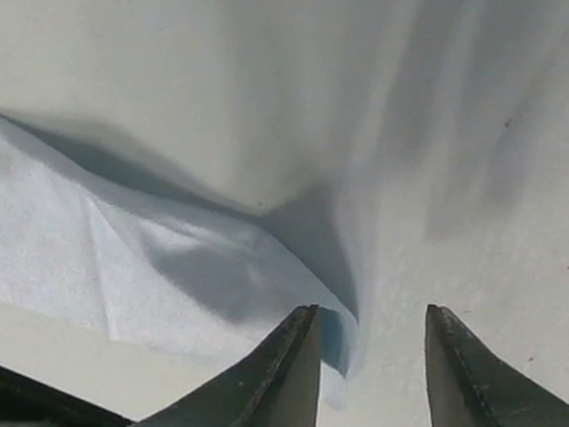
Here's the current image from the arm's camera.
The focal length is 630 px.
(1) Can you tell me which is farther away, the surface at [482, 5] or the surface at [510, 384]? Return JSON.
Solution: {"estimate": "surface at [482, 5]"}
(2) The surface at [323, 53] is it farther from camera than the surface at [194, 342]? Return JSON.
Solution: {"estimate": false}
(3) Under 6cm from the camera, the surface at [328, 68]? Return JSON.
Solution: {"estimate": false}
